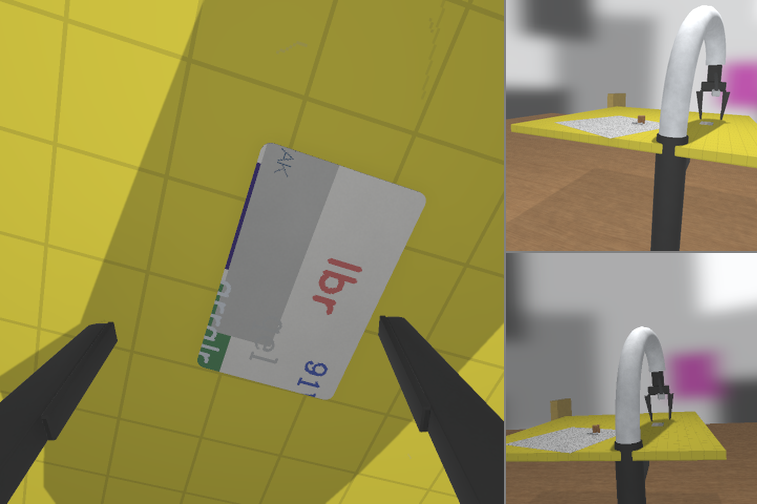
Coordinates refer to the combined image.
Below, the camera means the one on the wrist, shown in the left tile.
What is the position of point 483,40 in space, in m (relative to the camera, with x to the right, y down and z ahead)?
(0.063, -0.058, 0.104)

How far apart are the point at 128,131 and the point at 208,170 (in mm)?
26

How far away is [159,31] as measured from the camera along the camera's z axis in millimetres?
110

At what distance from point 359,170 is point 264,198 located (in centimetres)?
3.1

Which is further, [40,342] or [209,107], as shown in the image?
[40,342]

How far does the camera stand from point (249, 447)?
6.52 inches

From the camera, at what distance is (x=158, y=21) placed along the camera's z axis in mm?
109

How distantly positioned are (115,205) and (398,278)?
0.315 feet

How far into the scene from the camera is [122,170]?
0.12 m

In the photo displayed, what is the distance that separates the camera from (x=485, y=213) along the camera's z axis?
0.12 metres

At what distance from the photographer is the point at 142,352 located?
0.15 meters

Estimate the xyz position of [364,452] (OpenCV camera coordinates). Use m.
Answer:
(0.047, 0.083, 0.163)

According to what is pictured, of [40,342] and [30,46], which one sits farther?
[40,342]

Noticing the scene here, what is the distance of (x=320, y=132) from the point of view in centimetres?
11.6

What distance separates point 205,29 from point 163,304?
0.289 feet

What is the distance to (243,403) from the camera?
0.514 ft
